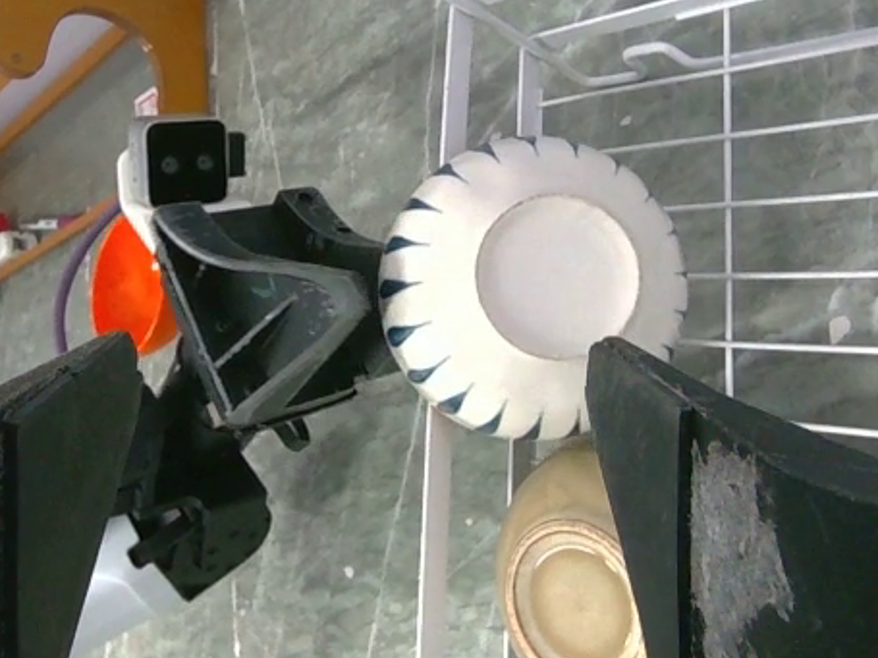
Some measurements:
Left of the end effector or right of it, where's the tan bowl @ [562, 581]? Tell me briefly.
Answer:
Right, no doubt.
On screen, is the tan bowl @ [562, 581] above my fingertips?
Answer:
No.
